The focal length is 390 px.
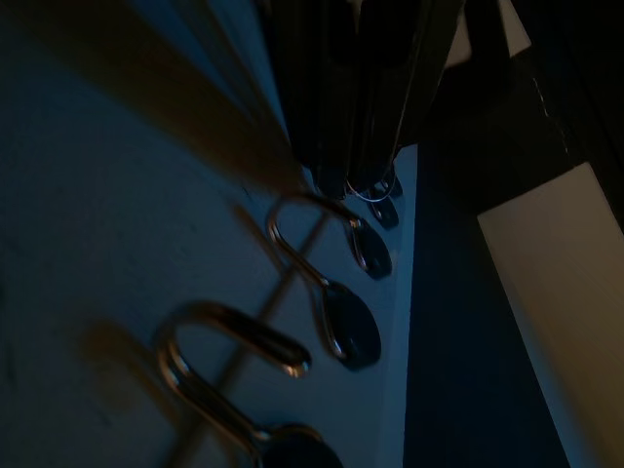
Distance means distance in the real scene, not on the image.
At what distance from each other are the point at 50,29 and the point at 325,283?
69 millimetres

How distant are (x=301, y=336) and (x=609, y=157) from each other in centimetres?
65.9

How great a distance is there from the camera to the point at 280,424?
6.1cm

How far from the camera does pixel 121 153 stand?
2.53 inches

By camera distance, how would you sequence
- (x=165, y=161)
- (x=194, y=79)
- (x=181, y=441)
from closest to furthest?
1. (x=181, y=441)
2. (x=165, y=161)
3. (x=194, y=79)

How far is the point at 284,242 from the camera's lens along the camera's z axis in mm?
88

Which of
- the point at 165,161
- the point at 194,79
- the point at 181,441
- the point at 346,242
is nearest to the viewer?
the point at 181,441

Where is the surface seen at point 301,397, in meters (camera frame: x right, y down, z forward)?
(-0.002, 0.028, 0.070)

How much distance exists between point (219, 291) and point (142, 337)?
0.017m

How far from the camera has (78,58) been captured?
6.6cm

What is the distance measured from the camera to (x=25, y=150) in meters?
0.051

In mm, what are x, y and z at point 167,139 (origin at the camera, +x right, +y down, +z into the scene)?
(-28, -20, 75)

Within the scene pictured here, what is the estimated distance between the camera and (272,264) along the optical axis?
0.083m

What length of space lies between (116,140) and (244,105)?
0.159 feet

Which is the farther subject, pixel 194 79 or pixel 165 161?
pixel 194 79

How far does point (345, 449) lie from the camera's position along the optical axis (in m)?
0.074

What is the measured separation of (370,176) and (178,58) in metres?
0.054

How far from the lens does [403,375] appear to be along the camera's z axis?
0.110m

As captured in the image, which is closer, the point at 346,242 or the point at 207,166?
the point at 207,166

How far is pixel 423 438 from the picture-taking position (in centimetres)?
10.3

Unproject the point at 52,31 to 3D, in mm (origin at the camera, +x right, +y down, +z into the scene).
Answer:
(-43, -35, 64)
